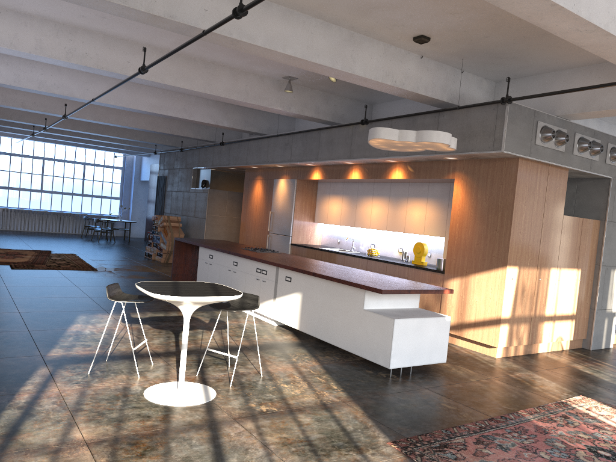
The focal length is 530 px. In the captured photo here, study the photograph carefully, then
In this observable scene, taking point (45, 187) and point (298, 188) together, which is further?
point (45, 187)

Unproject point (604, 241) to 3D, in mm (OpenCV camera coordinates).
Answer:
(4258, -17, 8291)

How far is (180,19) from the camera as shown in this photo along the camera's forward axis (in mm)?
5283

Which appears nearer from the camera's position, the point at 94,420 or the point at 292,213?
the point at 94,420

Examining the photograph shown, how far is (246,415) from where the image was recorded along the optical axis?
4380 millimetres

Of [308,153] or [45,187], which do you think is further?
[45,187]

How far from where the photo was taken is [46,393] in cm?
443

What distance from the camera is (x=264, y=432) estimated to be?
13.4ft

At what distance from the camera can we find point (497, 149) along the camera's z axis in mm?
6735

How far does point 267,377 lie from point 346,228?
20.3 ft

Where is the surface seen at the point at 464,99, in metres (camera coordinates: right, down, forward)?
(1.94, -2.08, 7.74)

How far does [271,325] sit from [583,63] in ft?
18.2

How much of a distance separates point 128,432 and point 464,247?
530cm

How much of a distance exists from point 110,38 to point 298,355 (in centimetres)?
523

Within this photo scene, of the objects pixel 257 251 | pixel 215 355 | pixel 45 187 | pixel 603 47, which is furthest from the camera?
pixel 45 187

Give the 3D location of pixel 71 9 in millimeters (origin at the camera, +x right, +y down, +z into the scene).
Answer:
(-3242, -2921, 6668)

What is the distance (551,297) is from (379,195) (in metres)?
3.70

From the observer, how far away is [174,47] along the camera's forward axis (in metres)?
7.88

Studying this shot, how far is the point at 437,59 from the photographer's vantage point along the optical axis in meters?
7.25

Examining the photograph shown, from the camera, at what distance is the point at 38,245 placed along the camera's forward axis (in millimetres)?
16073

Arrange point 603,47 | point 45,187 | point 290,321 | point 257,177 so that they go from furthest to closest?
point 45,187
point 257,177
point 290,321
point 603,47

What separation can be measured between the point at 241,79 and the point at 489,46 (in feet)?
13.5

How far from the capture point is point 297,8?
593 cm
